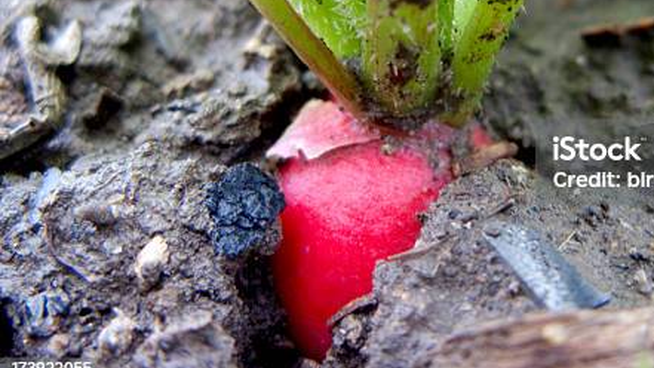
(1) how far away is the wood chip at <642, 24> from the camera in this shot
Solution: 181 mm
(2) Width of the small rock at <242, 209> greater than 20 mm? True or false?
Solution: false
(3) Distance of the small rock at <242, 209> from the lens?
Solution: 141 mm
